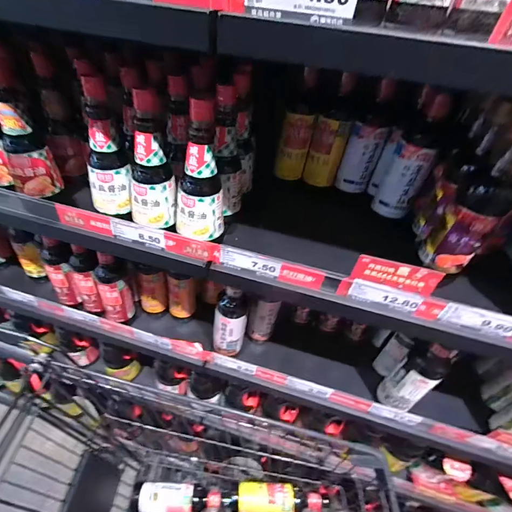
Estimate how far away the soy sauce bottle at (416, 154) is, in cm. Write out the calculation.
Endpoints: (444, 91), (386, 218)
Physical size ≈ 23.4 cm
Size in pixels = √((444 - 386)² + (218 - 91)²) = 140 px
Focal length ≈ 300 px
Distance from the camera = focal length × physical size / size in pixels = 300 × 23.4 / 140 = 50.1 cm
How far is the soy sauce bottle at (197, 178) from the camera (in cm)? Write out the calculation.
Endpoints: (199, 96), (199, 240)
Physical size ≈ 20.0 cm
Size in pixels = 240 - 96 = 144 px
Distance from the camera = focal length × physical size / size in pixels = 300 × 20.0 / 144 = 41.7 cm
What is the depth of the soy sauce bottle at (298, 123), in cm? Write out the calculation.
Endpoints: (313, 67), (285, 180)
Physical size ≈ 22.5 cm
Size in pixels = √((313 - 285)² + (180 - 67)²) = 116 px
Distance from the camera = focal length × physical size / size in pixels = 300 × 22.5 / 116 = 58.2 cm
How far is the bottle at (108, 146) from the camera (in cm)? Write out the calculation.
Endpoints: (100, 77), (111, 216)
Physical size ≈ 20.7 cm
Size in pixels = √((111 - 100)² + (216 - 77)²) = 139 px
Distance from the camera = focal length × physical size / size in pixels = 300 × 20.7 / 139 = 44.7 cm
